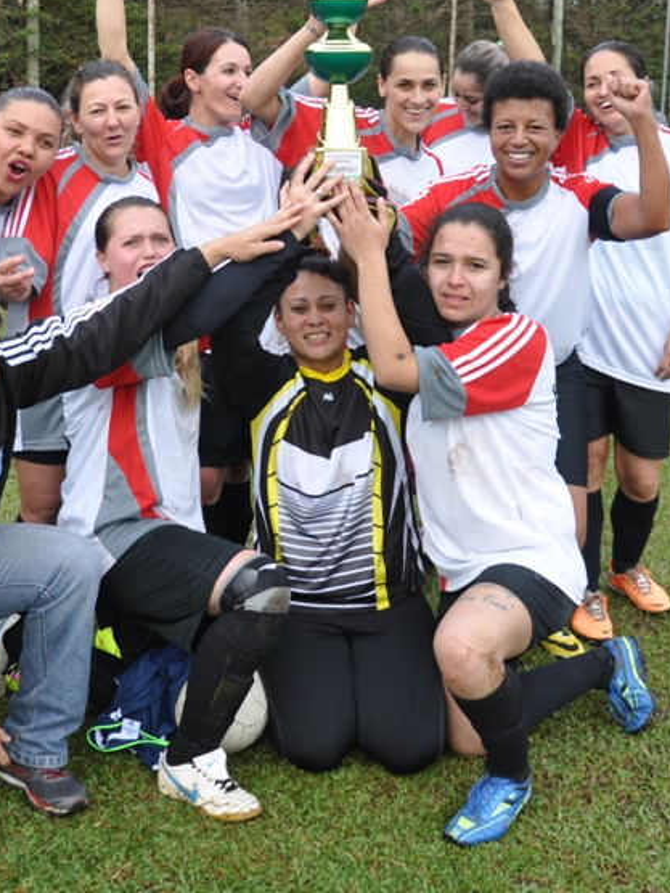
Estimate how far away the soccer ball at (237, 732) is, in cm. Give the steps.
Edge pixels: (174, 712), (268, 712)
Actual size ≈ 23.7 cm
Apparent size = 268 - 174 = 94 px
Focal length ≈ 1150 px
Distance = focal length * actual size / apparent size = 1150 * 23.7 / 94 = 289.9 cm
